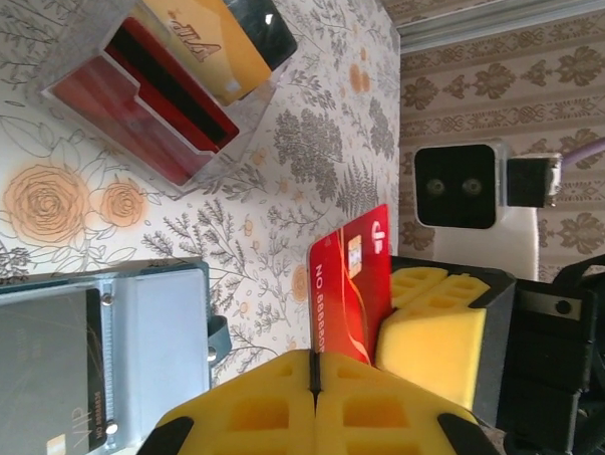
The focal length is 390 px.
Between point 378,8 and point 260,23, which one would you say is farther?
point 378,8

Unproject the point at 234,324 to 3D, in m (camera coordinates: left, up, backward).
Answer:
(0.056, -0.079, -0.319)

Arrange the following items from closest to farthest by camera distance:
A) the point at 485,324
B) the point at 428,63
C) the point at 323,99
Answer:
1. the point at 485,324
2. the point at 323,99
3. the point at 428,63

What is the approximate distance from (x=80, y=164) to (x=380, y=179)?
490mm

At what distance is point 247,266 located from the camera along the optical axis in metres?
0.334

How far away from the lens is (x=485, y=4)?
2.272ft

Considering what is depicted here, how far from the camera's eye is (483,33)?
2.352 feet

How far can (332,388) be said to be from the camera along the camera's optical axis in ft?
0.234

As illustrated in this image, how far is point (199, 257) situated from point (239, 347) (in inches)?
3.51

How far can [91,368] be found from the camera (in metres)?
0.205

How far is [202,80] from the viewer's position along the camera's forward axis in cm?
24.5

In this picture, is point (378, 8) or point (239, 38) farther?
point (378, 8)

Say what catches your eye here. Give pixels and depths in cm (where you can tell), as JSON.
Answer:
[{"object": "clear plastic tray", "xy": [84, 71]}, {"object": "thin red rectangular credit card", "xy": [349, 278], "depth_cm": 10.6}, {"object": "dark grey credit card", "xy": [43, 373], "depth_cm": 18.5}]

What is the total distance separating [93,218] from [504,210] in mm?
212

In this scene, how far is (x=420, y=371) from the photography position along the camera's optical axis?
0.127m

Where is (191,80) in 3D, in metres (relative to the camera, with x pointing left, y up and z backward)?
(0.062, 0.081, -0.217)

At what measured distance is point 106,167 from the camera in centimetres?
22.4

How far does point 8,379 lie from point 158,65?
0.163 meters
